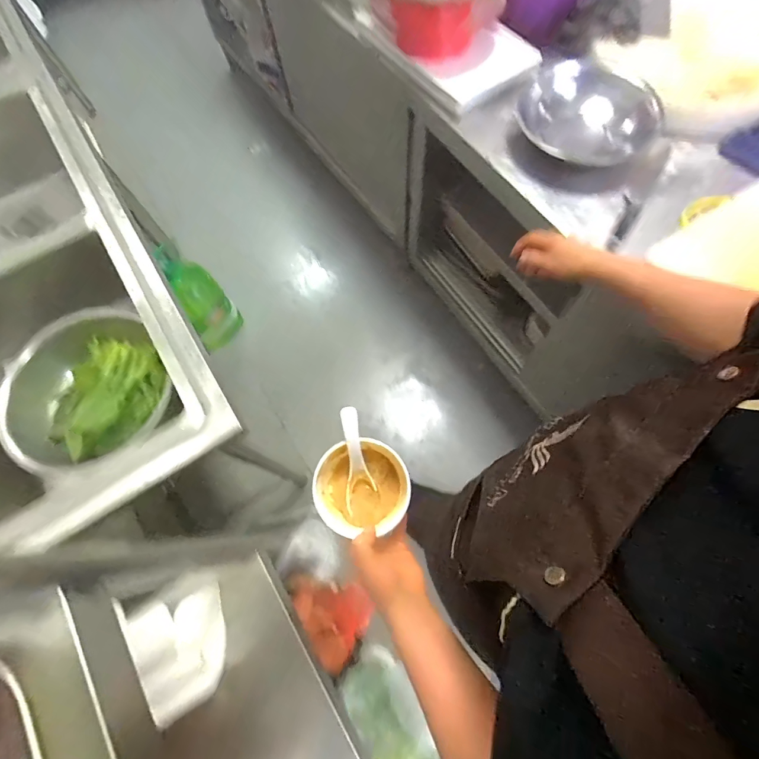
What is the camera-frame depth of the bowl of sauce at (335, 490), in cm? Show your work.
Opposite edges: (361, 437), (361, 532)
Real size parallel to the image plane: about 11.1 cm
Size in the image = 532 - 437 = 95 px
Focal length: about 390 px
Distance = focal length * real size / size in the image = 390 * 11.1 / 95 = 45.6 cm
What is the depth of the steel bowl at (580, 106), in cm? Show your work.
Opposite edges: (516, 112), (663, 112)
Real size parallel to the image plane: about 30.9 cm
Size in the image = 663 - 516 = 147 px
Distance = focal length * real size / size in the image = 390 * 30.9 / 147 = 82.0 cm
